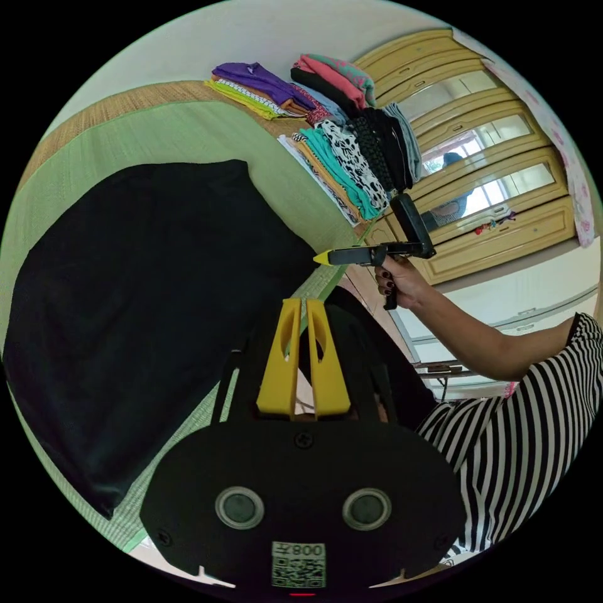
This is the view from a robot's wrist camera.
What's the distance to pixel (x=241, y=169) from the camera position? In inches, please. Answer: 11.8 inches
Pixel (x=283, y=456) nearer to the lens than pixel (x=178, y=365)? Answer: Yes
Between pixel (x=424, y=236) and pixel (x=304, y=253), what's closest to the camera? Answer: Pixel (x=424, y=236)
